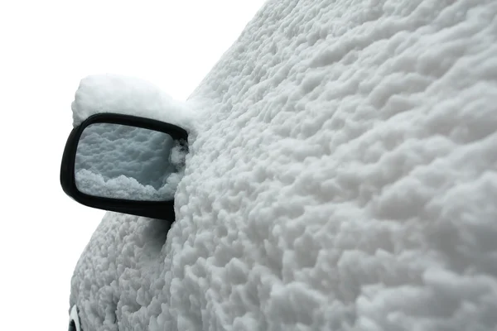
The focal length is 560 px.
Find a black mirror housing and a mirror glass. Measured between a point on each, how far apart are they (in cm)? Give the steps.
Black mirror housing: at (113, 202), depth ~ 85.2 cm
Mirror glass: at (127, 163), depth ~ 93.0 cm
Difference across the image ~ 6.0 cm
Depth difference = 93.0 - 85.2 = 7.8 cm
Total distance = sqrt(difference across the image**2 + depth difference**2) = sqrt(6.0**2 + 7.8**2) = 9.8 cm
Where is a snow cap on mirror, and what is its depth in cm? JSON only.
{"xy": [127, 100], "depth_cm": 85.5}
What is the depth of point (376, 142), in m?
0.553
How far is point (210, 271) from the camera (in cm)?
68.4
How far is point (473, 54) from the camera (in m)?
0.520
